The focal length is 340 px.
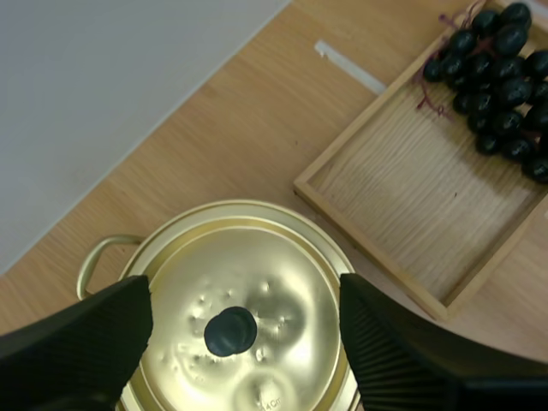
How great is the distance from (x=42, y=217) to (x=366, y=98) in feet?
1.059

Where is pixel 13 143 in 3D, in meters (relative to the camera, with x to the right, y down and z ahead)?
(-0.189, -0.041, 0.237)

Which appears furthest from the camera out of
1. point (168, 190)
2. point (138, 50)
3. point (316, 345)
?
point (168, 190)

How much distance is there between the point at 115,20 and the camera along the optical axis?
0.756 ft

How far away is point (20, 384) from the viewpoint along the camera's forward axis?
0.199 ft

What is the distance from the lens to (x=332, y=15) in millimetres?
346

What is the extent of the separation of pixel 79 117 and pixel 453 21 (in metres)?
0.338

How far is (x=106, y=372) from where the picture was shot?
0.087m

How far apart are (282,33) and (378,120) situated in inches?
5.49

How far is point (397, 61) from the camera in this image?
32.5 centimetres

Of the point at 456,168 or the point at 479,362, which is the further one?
the point at 456,168

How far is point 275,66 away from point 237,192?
13.6 centimetres

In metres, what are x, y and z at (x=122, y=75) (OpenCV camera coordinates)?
(-0.125, -0.100, 0.266)

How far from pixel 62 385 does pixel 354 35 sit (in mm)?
360

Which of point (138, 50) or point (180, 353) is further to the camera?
point (138, 50)

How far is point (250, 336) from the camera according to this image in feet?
0.652

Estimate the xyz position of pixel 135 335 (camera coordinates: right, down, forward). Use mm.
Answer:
(-45, 43, 106)

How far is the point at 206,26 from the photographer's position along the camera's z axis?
297 millimetres

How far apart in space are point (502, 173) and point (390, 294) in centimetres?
14.0

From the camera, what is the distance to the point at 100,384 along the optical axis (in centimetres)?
8.5

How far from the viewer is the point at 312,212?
0.975 ft

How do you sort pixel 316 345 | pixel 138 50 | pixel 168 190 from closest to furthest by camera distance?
pixel 316 345, pixel 138 50, pixel 168 190

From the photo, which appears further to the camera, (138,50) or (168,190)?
(168,190)
